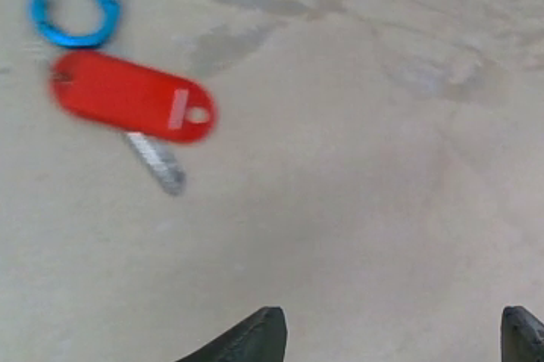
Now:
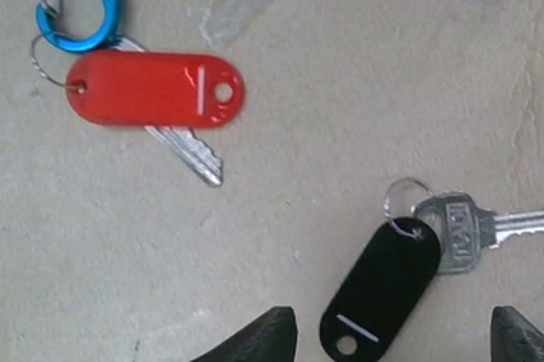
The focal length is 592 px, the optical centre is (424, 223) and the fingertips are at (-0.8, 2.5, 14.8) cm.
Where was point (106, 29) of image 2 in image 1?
[103, 34]
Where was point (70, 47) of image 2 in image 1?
[59, 40]
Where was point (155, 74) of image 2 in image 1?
[138, 84]
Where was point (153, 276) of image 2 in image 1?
[95, 269]
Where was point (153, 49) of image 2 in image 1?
[139, 62]
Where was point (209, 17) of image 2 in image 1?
[195, 48]
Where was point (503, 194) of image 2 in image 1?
[411, 244]
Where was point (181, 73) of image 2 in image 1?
[162, 89]
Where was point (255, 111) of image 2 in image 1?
[222, 137]
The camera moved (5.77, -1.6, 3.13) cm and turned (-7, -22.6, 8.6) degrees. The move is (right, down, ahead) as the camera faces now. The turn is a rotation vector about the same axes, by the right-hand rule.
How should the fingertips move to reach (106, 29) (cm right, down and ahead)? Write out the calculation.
Same point in image 1: (103, 34)
Lens distortion: small
Without the rotation = (103, 34) rotated by (7, 22.6, -8.6) degrees = (329, 10)
Shift in x = 329 - 106 = 223 px
Pixels from centre = 329 - 424 = -95 px
Depth = (focal length * move right - pixels from centre * move ahead) / shift = (592 * 5.77 - (-95) * 3.13) / 223 = (3415.84 - (-297.35)) / 223 = 3713.19 / 223 = 16.7 cm
Right of the camera = (x - centre x) * depth / focal length = (106 - 424) * 16.7 / 592 = -9.0 cm
Down from the camera = (y - centre y) * depth / focal length = (29 - 223) * 16.7 / 592 = -5.5 cm
From the fingertips = (right, down, depth) - fingertips = (-9.0, -5.5, 16.7) - (-0.8, 2.5, 14.8) = (-8.2, -8.0, 1.9) cm
Between the fingers? no
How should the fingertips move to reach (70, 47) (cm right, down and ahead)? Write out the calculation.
Same point in image 1: (59, 40)
Lens distortion: small
Without the rotation = (59, 40) rotated by (7, 22.6, -8.6) degrees = (297, 26)
Shift in x = 297 - 70 = 227 px
Pixels from centre = 297 - 424 = -127 px
Depth = (focal length * move right - pixels from centre * move ahead) / shift = (592 * 5.77 - (-127) * 3.13) / 227 = (3415.84 - (-397.51)) / 227 = 3813.35 / 227 = 16.8 cm
Right of the camera ≈ -10.2 cm
Down from the camera ≈ -5.1 cm
From the fingertips = (right, down, depth) - fingertips = (-10.2, -5.1, 16.8) - (-0.8, 2.5, 14.8) = (-9.4, -7.6, 2.0) cm
Between the fingers? no
